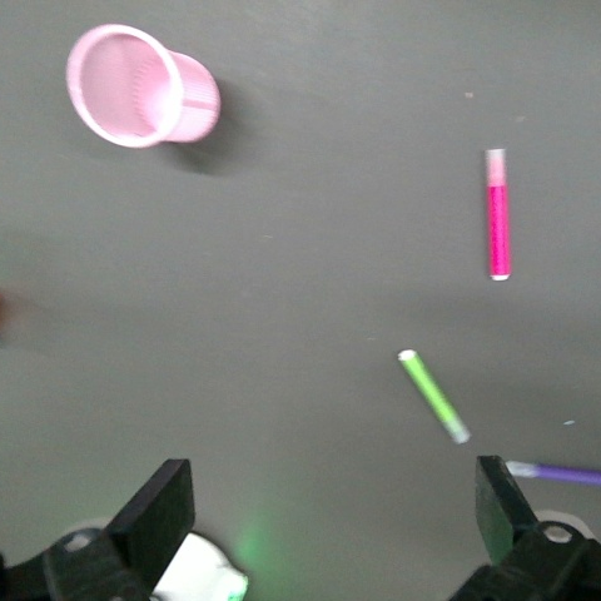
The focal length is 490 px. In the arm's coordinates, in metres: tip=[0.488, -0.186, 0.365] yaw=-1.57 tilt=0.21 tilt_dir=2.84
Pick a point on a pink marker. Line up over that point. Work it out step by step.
Pink marker: pixel (497, 184)
Going straight down, the gripper lands at: (378, 265)
Error right in the picture ~ 0.120 m
Error up in the picture ~ 0.083 m
Picture right, in the arm's axes = (cos(yaw), sin(yaw)) = (cos(-1.57), sin(-1.57)) = (0.001, -1.000)
Picture up, in the arm's axes = (-sin(yaw), cos(yaw)) = (1.000, 0.001)
Move = error right * picture right + error up * picture up = 0.120 * (0.001, -1.000) + 0.083 * (1.000, 0.001) = (0.083, -0.120) m
New position = tip + move = (0.488, -0.186) + (0.083, -0.120) = (0.571, -0.306) m
Length of the move = sqrt(0.083**2 + (-0.120)**2) = 0.146 m
Already lined up (within 0.02 m)? 0.146 >= 0.02, so no
